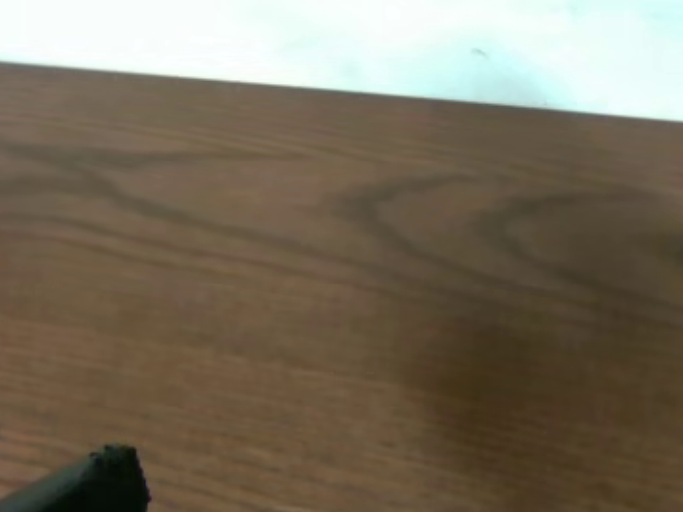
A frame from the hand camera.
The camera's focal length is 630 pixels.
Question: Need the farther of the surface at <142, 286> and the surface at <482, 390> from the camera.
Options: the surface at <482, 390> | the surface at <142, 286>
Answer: the surface at <142, 286>

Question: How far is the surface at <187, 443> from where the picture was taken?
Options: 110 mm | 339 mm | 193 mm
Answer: 339 mm

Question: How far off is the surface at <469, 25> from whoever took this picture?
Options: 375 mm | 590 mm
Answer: 375 mm

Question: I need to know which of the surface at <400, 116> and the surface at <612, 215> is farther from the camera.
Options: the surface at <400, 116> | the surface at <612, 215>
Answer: the surface at <400, 116>

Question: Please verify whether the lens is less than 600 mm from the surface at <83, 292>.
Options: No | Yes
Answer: Yes

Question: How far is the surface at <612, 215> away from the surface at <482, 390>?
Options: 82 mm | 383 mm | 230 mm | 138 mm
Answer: 138 mm

